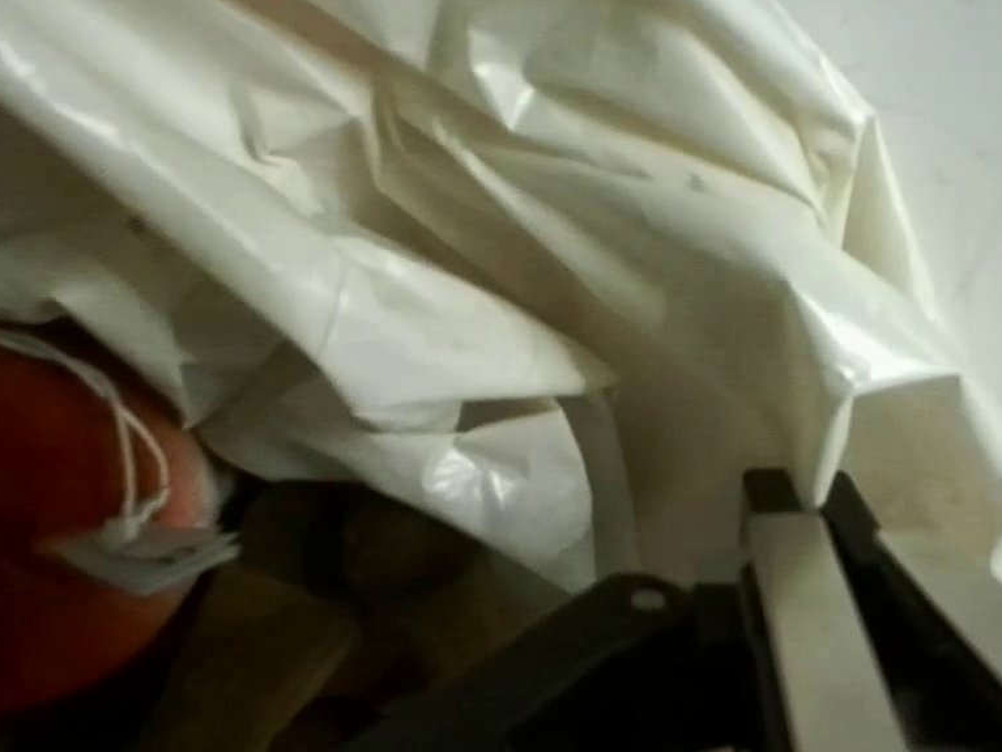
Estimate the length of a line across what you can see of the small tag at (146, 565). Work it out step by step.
Real size: about 1.0 cm
Edge pixels: (142, 530), (150, 594)
Size in pixels = sqrt((150 - 142)^2 + (594 - 530)^2) = 64 px
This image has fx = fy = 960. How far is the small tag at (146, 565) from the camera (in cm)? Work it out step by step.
Depth = focal length * real size / size in pixels = 960 * 1.0 / 64 = 15.0 cm
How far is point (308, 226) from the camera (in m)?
0.127
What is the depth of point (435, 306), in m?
0.138
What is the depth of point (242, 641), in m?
0.173
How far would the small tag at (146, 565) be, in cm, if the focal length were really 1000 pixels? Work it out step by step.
Depth = focal length * real size / size in pixels = 1000 * 1.0 / 64 = 15.6 cm
